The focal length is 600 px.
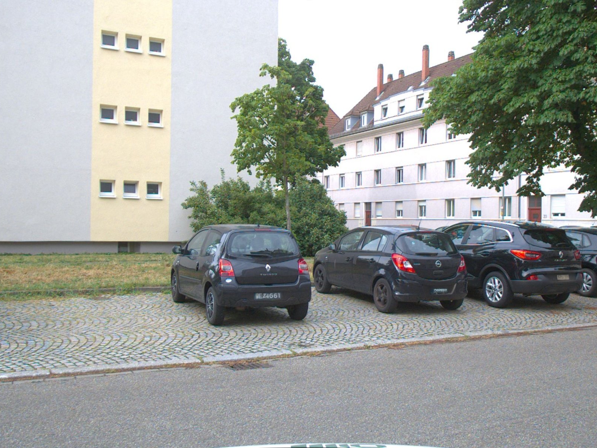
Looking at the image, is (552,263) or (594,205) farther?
(594,205)

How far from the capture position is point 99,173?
76.8ft

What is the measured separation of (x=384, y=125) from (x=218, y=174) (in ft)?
111

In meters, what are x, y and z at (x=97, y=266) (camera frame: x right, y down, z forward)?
(-5.87, 1.17, 17.73)

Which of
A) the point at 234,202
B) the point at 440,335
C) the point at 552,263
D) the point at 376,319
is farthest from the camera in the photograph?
the point at 234,202

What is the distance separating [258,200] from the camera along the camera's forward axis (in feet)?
76.8

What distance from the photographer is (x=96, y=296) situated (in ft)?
38.5

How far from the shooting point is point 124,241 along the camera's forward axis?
23.8m

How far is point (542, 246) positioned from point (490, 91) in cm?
617

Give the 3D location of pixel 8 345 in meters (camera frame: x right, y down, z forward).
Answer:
(-3.71, 1.48, 7.75)

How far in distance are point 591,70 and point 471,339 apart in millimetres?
8275

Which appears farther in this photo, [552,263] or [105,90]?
[105,90]

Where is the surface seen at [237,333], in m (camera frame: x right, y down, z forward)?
(-0.89, 1.53, 8.82)

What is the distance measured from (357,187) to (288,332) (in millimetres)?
53544

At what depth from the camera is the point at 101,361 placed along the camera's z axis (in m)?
7.09

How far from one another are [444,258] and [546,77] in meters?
7.21

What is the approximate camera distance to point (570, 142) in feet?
61.0

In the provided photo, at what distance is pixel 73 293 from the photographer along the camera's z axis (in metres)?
11.7

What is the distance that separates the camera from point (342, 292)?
13303 mm

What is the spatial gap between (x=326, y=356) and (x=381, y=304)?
3406 mm

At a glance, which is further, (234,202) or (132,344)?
(234,202)

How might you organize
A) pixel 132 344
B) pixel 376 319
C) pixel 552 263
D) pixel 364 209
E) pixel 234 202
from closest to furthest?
pixel 132 344
pixel 376 319
pixel 552 263
pixel 234 202
pixel 364 209

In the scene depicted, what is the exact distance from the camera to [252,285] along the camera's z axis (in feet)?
30.2
